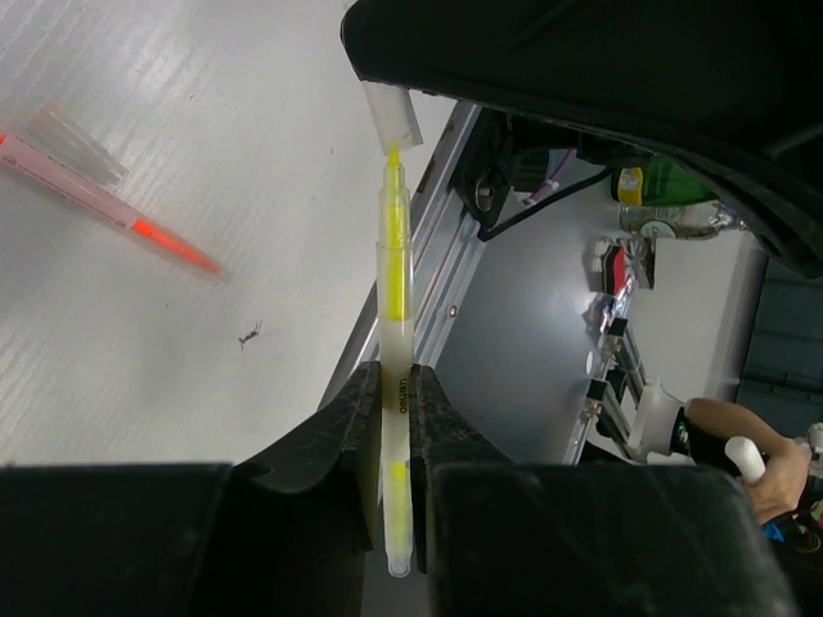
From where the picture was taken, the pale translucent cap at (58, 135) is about 181 mm away.
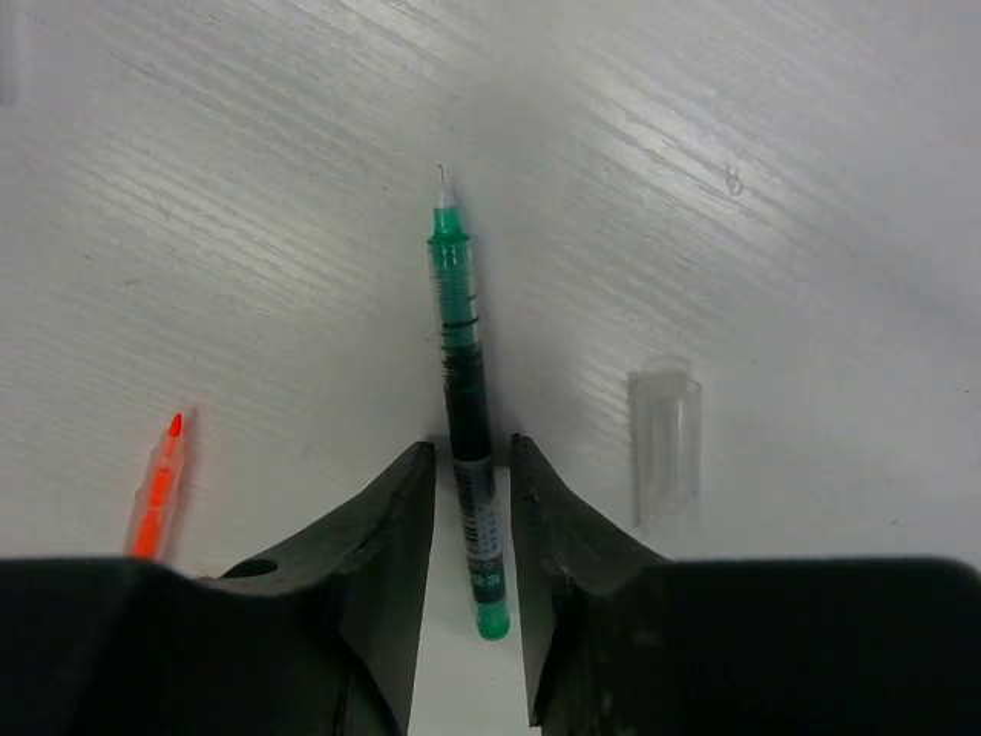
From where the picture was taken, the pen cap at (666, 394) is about 144 mm away.
